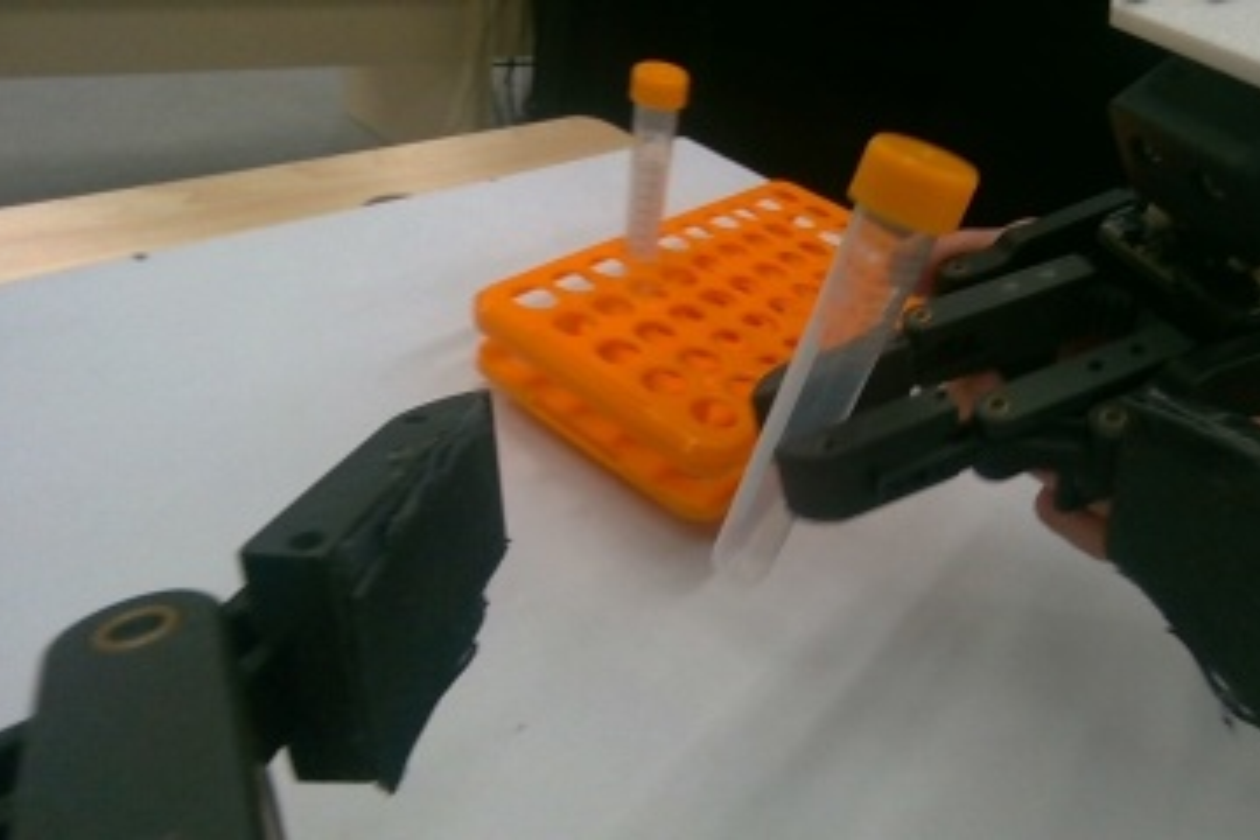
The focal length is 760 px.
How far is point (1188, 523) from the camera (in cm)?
8.1
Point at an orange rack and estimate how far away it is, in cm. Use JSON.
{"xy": [631, 348], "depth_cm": 29.2}
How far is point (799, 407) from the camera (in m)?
0.155
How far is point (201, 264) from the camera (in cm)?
34.3
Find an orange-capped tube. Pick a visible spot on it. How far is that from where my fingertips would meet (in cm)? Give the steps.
Where the fingertips would meet: at (794, 433), depth ≈ 11.2 cm
Orange-capped tube: at (659, 78), depth ≈ 28.9 cm
Forward = object depth - fingertip depth = 28.9 - 11.2 = 17.7 cm
Right of the fingertips ≈ -3.6 cm
Down from the fingertips ≈ -13.2 cm
Total distance = √(forward² + right² + down²) = √(17.7² + (-3.6)² + (-13.2)²) = 22.4 cm
